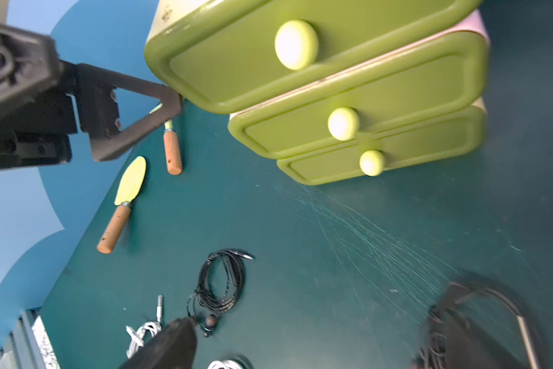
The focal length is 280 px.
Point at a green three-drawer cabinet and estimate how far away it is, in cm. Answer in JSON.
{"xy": [367, 19], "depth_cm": 15.2}
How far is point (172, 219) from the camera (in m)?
0.467
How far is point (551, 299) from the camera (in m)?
0.211
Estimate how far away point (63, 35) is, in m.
0.542
